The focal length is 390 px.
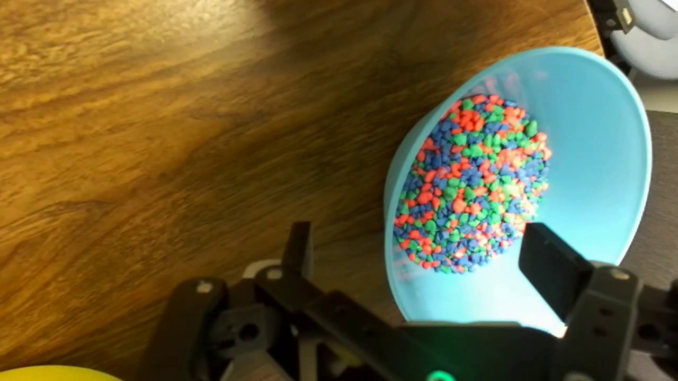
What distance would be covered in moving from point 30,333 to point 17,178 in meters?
0.084

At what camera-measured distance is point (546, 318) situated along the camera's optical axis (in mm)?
271

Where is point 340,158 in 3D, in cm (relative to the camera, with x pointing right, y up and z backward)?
(-0.1, 2.0, -23.5)

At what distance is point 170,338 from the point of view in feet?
0.287

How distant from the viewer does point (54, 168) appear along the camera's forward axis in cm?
18.6

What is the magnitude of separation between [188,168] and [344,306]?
0.146 m

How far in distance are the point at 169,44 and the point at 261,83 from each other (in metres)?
0.047

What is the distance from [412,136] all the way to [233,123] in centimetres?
9.5

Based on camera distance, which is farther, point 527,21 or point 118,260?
point 527,21

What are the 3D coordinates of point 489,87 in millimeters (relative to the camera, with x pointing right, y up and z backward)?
(92, 65, -242)

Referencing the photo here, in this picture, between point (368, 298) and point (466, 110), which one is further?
point (368, 298)

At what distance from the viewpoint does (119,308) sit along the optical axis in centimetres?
21.6

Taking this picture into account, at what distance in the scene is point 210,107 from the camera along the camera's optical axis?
202 mm

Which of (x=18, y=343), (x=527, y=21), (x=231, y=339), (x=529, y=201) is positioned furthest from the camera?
(x=529, y=201)

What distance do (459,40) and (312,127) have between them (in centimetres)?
10.6

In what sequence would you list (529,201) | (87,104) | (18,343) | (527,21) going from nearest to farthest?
(87,104), (18,343), (527,21), (529,201)

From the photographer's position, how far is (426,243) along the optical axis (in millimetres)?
262

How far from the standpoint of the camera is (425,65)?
0.773 feet

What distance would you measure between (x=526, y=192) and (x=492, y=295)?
0.253 feet

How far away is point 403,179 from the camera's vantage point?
178 mm

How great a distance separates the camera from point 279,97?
212 mm

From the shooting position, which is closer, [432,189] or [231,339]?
[231,339]

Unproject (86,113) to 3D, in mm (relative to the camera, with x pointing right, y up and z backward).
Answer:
(-121, 37, -184)
